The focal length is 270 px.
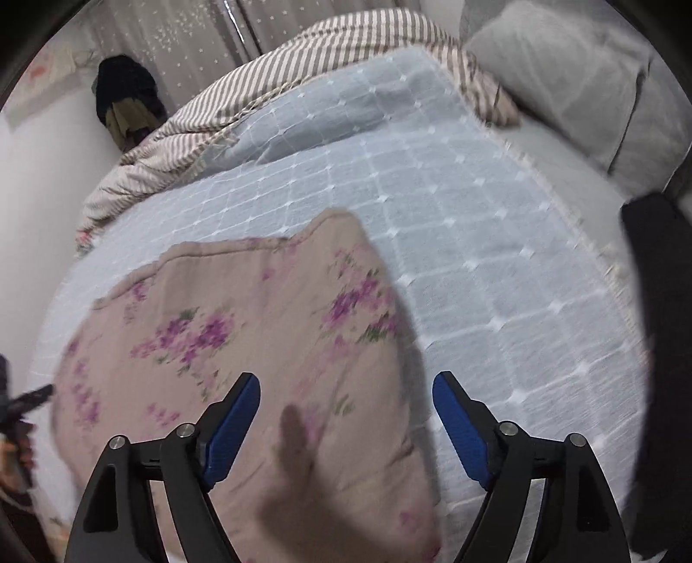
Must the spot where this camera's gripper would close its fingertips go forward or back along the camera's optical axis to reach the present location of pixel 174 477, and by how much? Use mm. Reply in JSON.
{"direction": "back", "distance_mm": 79}

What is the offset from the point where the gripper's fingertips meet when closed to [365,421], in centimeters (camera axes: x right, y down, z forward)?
(0.9, 2.7, 0.9)

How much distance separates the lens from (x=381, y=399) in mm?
144

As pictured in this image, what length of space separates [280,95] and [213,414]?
2.068 ft

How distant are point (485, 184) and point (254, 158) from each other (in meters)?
0.485

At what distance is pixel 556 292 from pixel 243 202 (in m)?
0.483

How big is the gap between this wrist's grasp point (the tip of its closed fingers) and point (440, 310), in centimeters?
12.8

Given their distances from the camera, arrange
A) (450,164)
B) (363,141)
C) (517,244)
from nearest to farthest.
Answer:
(517,244) < (450,164) < (363,141)

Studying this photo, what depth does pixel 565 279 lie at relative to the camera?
20.1cm

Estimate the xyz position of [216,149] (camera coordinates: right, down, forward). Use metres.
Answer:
(-0.319, -0.379, 0.515)

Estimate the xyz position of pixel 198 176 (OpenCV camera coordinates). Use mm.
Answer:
(-403, -346, 582)

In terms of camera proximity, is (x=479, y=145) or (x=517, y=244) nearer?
(x=517, y=244)

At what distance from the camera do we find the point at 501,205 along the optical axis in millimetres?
272

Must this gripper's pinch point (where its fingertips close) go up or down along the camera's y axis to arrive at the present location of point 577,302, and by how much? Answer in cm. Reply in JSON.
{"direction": "up", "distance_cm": 3.9}

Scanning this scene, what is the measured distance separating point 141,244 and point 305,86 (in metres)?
0.516

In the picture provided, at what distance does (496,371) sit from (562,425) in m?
0.076

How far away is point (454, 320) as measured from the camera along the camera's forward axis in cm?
21.5

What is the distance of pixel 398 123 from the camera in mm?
436

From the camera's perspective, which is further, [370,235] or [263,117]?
[263,117]

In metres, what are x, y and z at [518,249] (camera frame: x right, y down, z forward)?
(0.179, -0.058, 0.236)

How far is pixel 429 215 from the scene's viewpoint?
11.40 inches

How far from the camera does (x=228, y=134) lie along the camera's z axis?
1.614 ft

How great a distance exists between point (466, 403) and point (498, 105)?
0.570 metres

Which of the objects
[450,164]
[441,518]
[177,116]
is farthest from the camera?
[177,116]

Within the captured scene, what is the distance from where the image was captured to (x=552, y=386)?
0.159 m

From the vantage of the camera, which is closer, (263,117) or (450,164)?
(450,164)

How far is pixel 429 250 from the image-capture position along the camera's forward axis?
10.32 inches
